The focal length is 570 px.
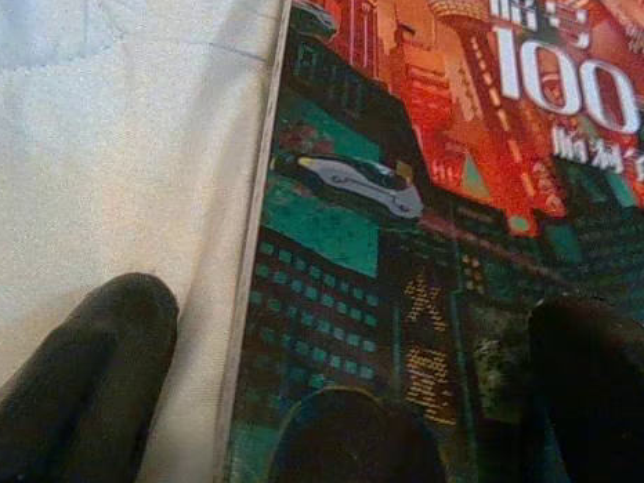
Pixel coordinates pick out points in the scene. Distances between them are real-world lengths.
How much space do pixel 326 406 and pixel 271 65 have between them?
0.081m

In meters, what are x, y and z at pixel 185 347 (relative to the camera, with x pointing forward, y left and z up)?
(0.093, 0.023, -0.018)

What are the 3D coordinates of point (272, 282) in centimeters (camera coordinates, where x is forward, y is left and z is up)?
(9.6, 0.8, -0.7)

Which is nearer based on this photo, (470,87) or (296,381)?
(296,381)

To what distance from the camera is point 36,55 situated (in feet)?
0.379

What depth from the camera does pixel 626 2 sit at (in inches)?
7.47

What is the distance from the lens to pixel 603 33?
175 millimetres

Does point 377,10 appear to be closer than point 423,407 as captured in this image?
No

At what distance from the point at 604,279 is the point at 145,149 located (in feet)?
0.335

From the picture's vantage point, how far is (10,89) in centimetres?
11.0

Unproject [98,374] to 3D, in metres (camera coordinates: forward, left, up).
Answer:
(0.067, 0.027, -0.016)

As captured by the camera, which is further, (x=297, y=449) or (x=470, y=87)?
(x=470, y=87)

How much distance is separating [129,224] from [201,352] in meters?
0.030

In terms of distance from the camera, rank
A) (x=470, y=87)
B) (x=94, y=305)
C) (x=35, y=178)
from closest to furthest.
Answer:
1. (x=94, y=305)
2. (x=35, y=178)
3. (x=470, y=87)

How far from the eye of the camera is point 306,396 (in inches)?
3.39

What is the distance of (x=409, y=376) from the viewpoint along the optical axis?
0.094 metres

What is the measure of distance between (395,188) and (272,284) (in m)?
0.037

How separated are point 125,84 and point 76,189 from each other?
28mm

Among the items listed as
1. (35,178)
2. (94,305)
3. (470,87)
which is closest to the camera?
(94,305)

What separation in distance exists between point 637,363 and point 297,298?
1.99 inches

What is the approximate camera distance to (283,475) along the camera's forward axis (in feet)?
0.259

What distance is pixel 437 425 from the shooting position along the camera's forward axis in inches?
3.61

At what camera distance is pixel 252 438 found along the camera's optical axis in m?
0.081
